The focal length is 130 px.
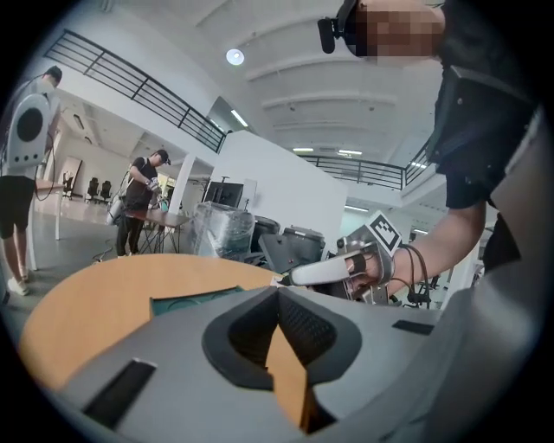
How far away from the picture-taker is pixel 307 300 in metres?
0.08

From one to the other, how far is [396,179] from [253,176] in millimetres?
4686

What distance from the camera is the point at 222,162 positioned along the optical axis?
3.90 meters

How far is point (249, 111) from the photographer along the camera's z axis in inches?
181.59

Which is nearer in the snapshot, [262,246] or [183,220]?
[262,246]

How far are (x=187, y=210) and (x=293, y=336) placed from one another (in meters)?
5.63

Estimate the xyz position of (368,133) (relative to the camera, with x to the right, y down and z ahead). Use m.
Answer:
(3.725, -3.717, 4.306)

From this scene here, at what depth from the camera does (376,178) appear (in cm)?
368.3

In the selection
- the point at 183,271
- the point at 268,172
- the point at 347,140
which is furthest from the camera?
the point at 347,140

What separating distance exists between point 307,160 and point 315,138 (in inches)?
82.77

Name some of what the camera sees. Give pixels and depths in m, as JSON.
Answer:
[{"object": "box", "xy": [196, 299], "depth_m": 0.263}]

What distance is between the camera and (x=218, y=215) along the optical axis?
133.5 cm

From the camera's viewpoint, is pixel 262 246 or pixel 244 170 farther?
pixel 244 170

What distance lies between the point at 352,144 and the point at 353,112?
5.479ft

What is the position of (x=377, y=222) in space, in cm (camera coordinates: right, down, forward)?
(15.0, 0.3, 17.4)

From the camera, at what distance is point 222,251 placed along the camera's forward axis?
1.27m

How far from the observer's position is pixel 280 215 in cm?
294.4

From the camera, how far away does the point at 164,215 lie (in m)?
1.57
